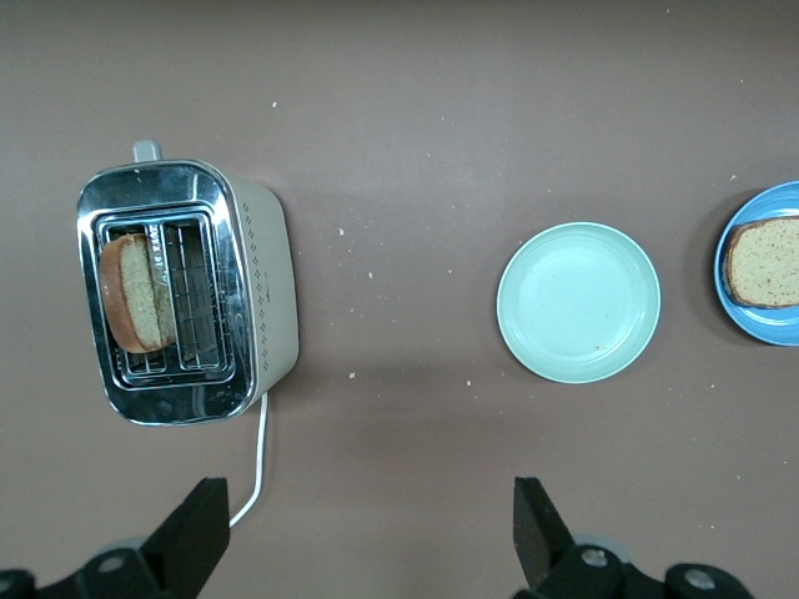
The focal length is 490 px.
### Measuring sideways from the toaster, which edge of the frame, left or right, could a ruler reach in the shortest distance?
left

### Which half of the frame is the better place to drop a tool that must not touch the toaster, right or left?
right

